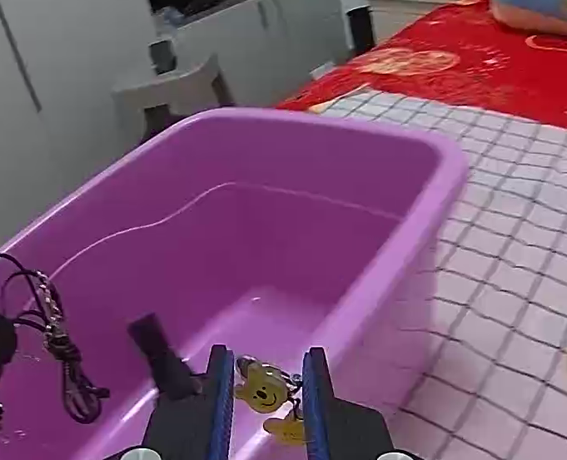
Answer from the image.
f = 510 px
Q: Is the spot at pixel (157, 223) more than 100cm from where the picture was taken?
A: no
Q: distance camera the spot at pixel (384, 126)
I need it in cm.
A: about 33.5cm
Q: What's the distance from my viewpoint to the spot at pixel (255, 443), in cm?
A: about 16.7cm
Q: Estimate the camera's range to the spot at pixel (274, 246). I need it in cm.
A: about 46.2cm
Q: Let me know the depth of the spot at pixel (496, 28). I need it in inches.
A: about 42.1in
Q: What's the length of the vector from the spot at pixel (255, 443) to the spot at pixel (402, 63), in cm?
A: about 91.9cm
